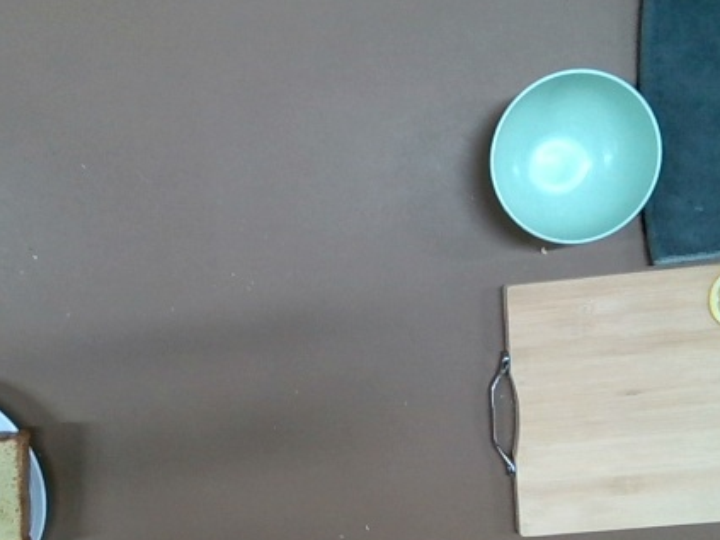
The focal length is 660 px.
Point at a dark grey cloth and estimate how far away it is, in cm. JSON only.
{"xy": [717, 33], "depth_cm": 54.1}
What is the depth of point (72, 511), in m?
0.643
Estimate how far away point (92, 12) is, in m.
0.562
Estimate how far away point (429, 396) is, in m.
0.606
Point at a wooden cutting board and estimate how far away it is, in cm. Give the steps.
Pixel: (652, 407)
Edges: (684, 268), (699, 521)
Apparent size = √((699 - 684)² + (521 - 268)²) = 253 px
Physical size ≈ 23.5 cm
Distance = focal length × physical size / apparent size = 660 × 23.5 / 253 = 61.3 cm
